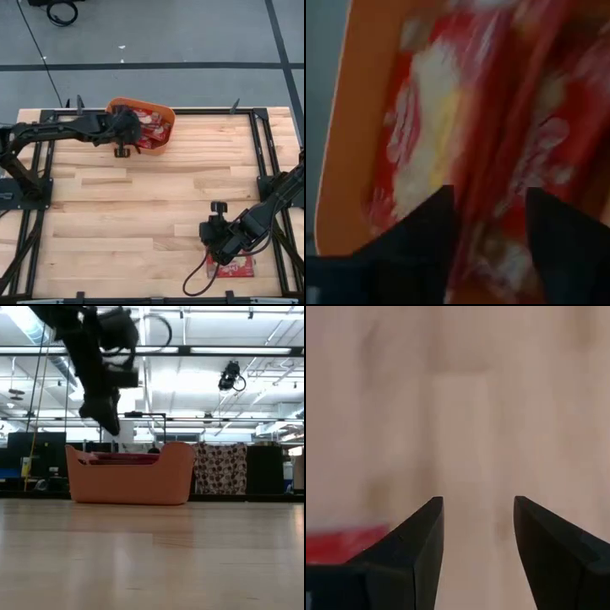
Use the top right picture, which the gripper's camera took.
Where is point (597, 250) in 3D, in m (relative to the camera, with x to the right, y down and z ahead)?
(0.029, 0.020, 0.061)

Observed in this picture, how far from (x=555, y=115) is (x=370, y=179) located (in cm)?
14.1

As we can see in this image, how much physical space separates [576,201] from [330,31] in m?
2.00

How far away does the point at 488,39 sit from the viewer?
0.474 feet

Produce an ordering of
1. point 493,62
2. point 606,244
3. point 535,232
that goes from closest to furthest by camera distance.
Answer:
point 606,244
point 535,232
point 493,62

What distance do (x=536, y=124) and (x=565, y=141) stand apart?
0.069 ft

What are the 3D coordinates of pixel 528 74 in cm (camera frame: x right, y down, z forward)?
(3.8, -4.2, 16.2)

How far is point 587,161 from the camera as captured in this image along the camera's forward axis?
0.537 ft

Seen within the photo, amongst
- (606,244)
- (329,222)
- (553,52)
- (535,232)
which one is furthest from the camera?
(329,222)

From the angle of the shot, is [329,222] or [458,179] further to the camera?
[329,222]

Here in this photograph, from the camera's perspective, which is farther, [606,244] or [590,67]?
[590,67]

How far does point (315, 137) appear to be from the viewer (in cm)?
192.6

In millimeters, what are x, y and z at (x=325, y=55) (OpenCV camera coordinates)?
(-809, -588, 1857)

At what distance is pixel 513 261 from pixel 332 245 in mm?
129

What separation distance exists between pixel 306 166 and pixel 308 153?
3.67 inches

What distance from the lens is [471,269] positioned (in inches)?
8.16

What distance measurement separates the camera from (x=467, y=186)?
0.534 feet

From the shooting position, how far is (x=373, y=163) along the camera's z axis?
23.3 centimetres

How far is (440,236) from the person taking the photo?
0.07 meters

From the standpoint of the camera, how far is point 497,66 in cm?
15.1

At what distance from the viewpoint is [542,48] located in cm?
16.0

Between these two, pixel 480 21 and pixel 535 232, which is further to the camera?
pixel 480 21

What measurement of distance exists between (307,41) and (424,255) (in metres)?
2.27
